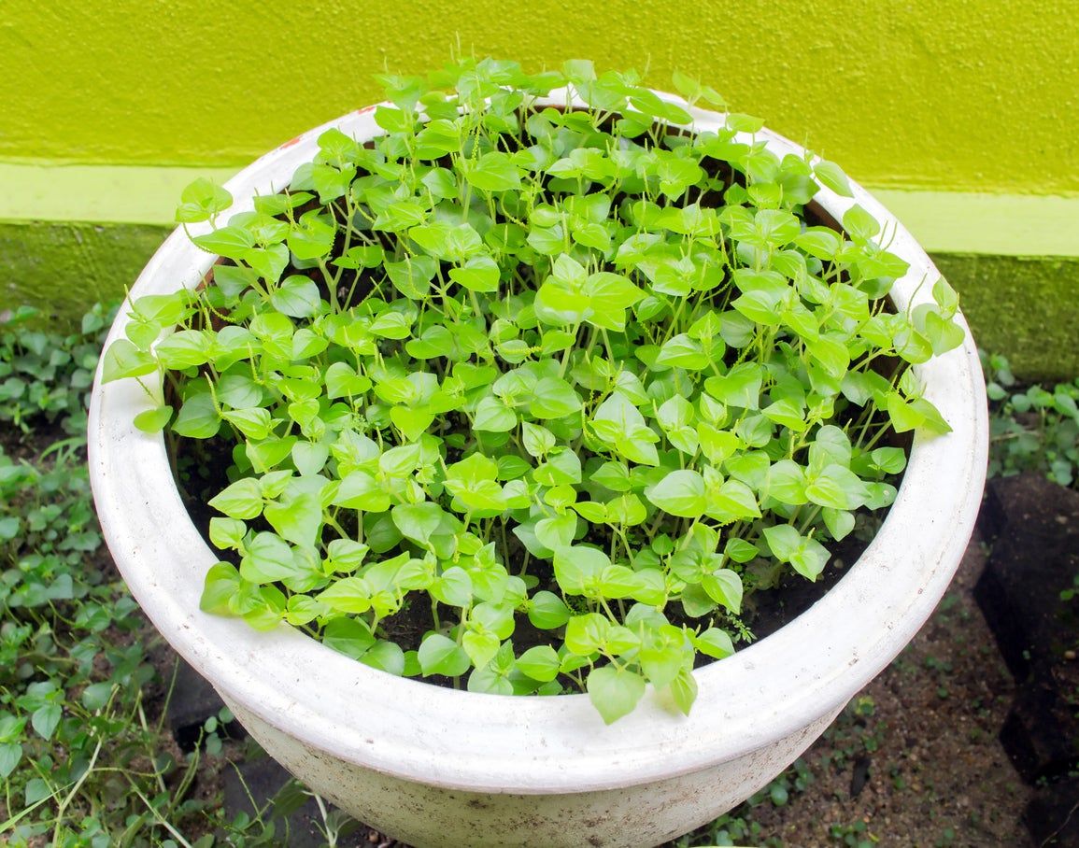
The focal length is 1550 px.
what's the real distance the white ceramic pot at (562, 736) to the green leaf at (836, 487)
A: 286 millimetres B: 168 millimetres
B
At what distance from the camera does the white ceramic pot at (562, 736) appear?
A: 1338 millimetres B: 626 millimetres C: 293 millimetres
B
Need depth of the green leaf at (836, 487) from the camera.
A: 354 millimetres B: 687 millimetres C: 1332 millimetres D: 182 millimetres
B
camera to the point at (516, 221) distance pls
A: 1538 millimetres B: 799 millimetres
B
Which of the point at (244, 586) and the point at (1040, 650) is at the front, depth-wise?
A: the point at (244, 586) B: the point at (1040, 650)
A
I'm wondering how far the point at (328, 715) is from the point at (244, 586).
A: 46 millimetres B: 66 millimetres
B
